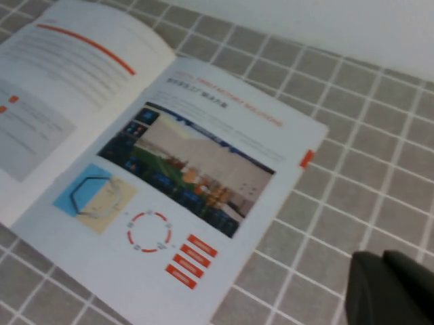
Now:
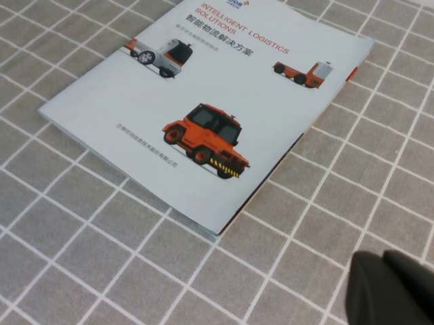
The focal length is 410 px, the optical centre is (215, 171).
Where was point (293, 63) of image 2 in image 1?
[253, 147]
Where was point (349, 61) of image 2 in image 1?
[308, 141]
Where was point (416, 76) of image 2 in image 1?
[376, 152]
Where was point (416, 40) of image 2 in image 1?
[376, 109]
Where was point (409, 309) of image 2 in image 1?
on the gripper
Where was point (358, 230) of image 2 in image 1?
out of view
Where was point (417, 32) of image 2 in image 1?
[378, 99]
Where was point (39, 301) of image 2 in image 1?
out of view
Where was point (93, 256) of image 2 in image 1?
out of view
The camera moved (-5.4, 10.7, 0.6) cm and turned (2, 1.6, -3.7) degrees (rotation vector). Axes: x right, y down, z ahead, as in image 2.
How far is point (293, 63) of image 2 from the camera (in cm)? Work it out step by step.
Same point in image 1: (253, 147)
Lens distortion: small
With the camera's turn undone = (253, 147) rotated by (-2, -1.6, 3.7) degrees = (242, 163)
Shift in y = 163 - 63 = 100 px
Pixels from centre = 163 - 171 = -8 px
Depth = (focal length * move down - pixels from centre * move ahead) / shift = (410 * 10.7 - (-8) * 0.6) / 100 = (4387 - (-4.8)) / 100 = 4391.8 / 100 = 43.9 cm
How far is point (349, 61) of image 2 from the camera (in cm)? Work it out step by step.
Same point in image 1: (308, 141)
Lens distortion: small
With the camera's turn undone = (308, 141) rotated by (-2, -1.6, 3.7) degrees = (297, 161)
Shift in y = 161 - 61 = 100 px
Pixels from centre = 161 - 171 = -10 px
Depth = (focal length * move down - pixels from centre * move ahead) / shift = (410 * 10.7 - (-10) * 0.6) / 100 = (4387 - (-6)) / 100 = 4393 / 100 = 43.9 cm
